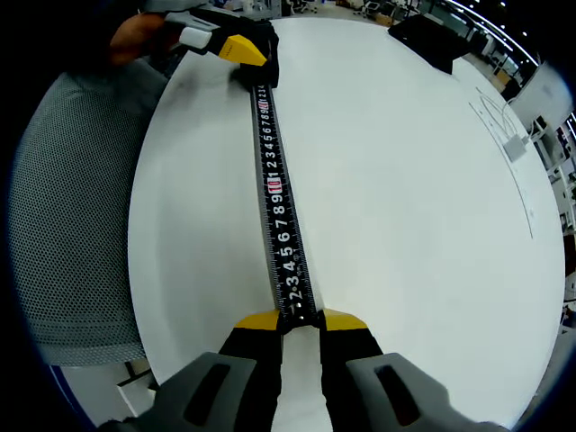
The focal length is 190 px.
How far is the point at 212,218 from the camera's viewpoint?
0.468ft

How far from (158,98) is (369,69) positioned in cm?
35.3

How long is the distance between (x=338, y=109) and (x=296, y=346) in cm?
22.2

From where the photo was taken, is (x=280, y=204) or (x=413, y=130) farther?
(x=413, y=130)

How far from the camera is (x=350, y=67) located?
8.14 inches

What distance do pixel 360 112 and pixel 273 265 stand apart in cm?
17.7

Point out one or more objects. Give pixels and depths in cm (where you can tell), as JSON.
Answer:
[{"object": "grey mesh chair", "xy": [76, 226]}, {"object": "dark blade", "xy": [277, 207], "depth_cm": 13.2}]

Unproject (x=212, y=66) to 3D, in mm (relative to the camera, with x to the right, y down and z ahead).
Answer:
(-138, -260, 218)

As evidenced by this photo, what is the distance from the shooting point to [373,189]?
0.486ft

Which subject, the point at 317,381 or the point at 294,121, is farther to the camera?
the point at 294,121

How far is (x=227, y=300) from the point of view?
125 mm

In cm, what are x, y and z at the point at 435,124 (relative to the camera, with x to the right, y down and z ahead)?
(18.3, -12.6, 17.6)

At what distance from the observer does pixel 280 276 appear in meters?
0.117

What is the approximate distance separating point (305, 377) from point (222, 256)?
112mm

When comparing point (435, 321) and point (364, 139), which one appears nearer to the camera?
point (435, 321)

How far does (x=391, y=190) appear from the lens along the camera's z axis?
0.148 metres

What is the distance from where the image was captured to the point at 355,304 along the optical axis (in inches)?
4.85

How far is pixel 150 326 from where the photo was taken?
0.115 m
